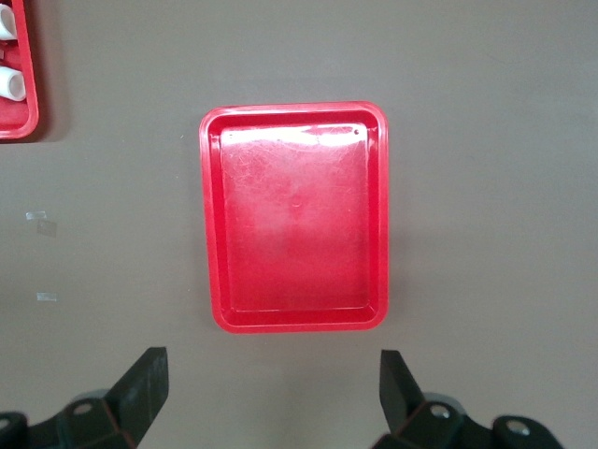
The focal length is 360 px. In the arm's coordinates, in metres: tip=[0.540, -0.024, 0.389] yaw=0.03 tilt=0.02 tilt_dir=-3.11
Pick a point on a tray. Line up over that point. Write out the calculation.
Tray: at (295, 173)
Spot straight below the gripper: (297, 235)
Gap right in the picture: about -0.001 m
Gap up in the picture: about 0.093 m
Picture right, in the arm's axes = (cos(yaw), sin(yaw)) = (cos(0.03), sin(0.03)) = (1.000, 0.030)
Picture up, in the arm's axes = (-sin(yaw), cos(yaw)) = (-0.030, 1.000)
Move = gap right * picture right + gap up * picture up = -0.001 * (1.000, 0.030) + 0.093 * (-0.030, 1.000) = (-0.004, 0.093) m
New position = tip + move = (0.540, -0.024) + (-0.004, 0.093) = (0.536, 0.069) m
Distance to move = sqrt((-0.004)^2 + 0.093^2) = 0.093 m
Lined up before the move (within 0.02 m)? 0.093 >= 0.02, so no
